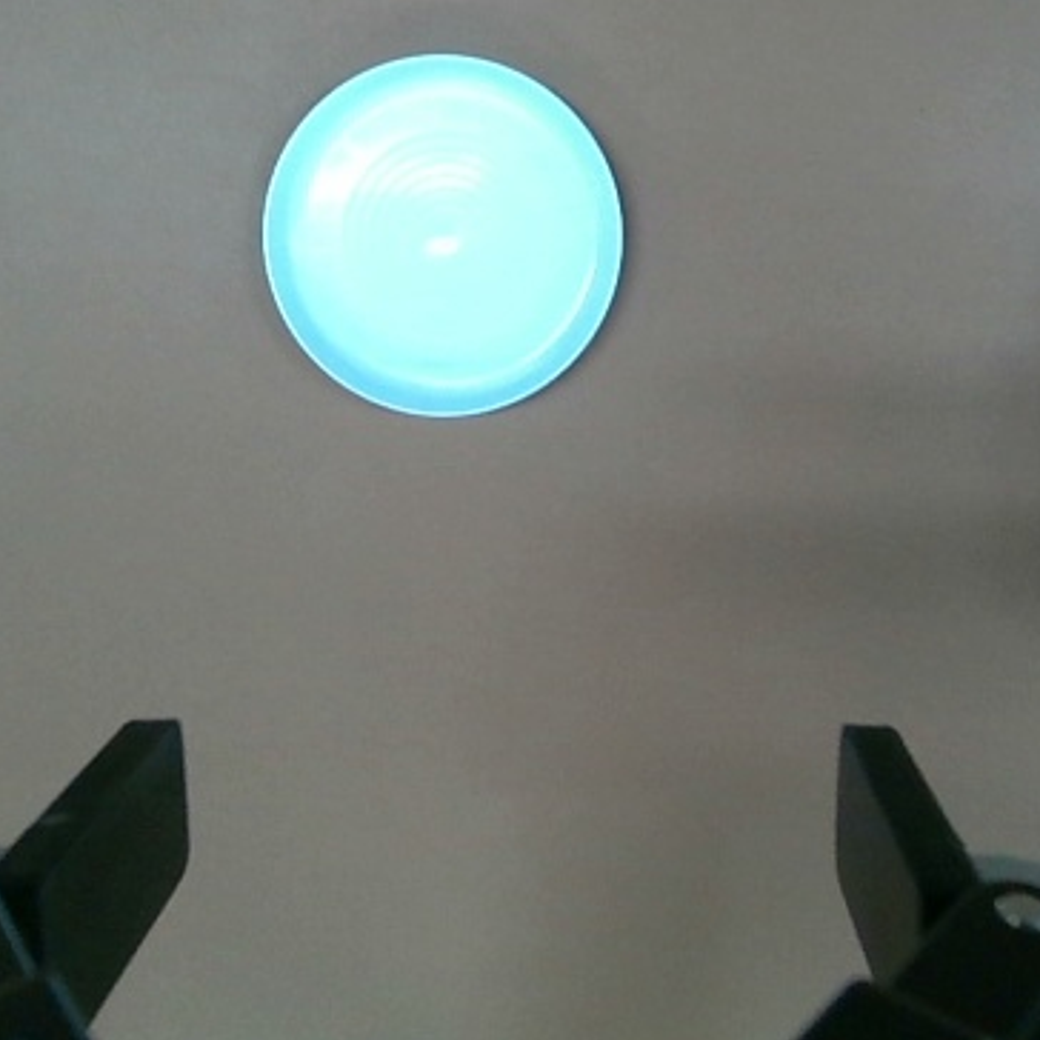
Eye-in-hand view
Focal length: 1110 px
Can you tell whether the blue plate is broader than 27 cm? No
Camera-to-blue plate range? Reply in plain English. Roughly 58.2 cm.
